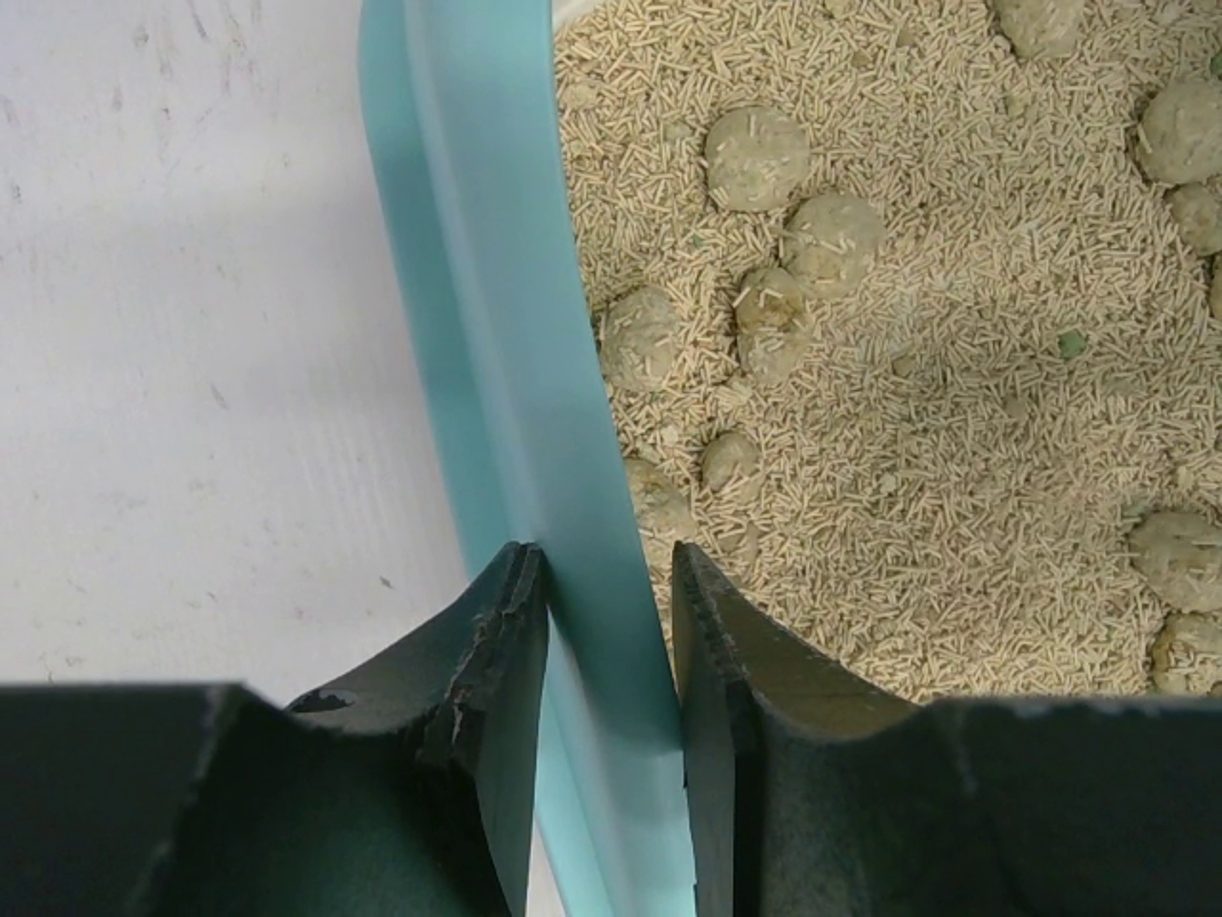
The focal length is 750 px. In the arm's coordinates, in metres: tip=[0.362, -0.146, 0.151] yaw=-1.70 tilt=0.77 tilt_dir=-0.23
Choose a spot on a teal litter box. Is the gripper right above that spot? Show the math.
Teal litter box: at (455, 71)
Where the gripper would land: (612, 556)
Gap right in the image ≈ -0.027 m
Gap up in the image ≈ 0.082 m
Image right, in the arm's axes = (cos(yaw), sin(yaw)) = (cos(-1.70), sin(-1.70)) = (-0.129, -0.992)
Image up, in the arm's axes = (-sin(yaw), cos(yaw)) = (0.992, -0.129)
Move = gap right * image right + gap up * image up = -0.027 * (-0.129, -0.992) + 0.082 * (0.992, -0.129) = (0.085, 0.016) m
New position = tip + move = (0.362, -0.146) + (0.085, 0.016) = (0.447, -0.130) m
Length of the move = sqrt(0.085^2 + 0.016^2) = 0.086 m
Lined up (within 0.02 m)? 0.086 >= 0.02, so no
